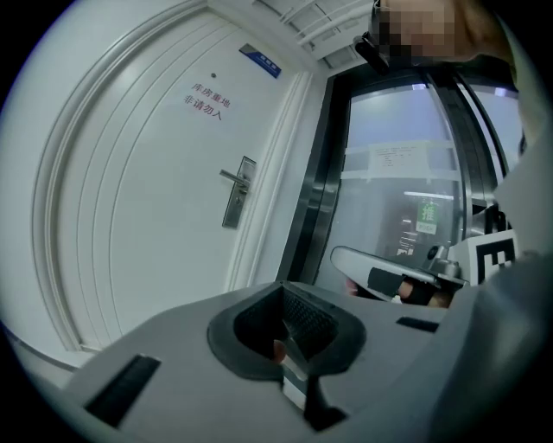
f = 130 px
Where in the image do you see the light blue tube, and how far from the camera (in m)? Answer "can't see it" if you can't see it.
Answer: can't see it
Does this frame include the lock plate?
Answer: Yes.
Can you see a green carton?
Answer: No.
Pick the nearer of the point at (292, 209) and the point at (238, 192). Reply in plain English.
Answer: The point at (238, 192) is closer to the camera.
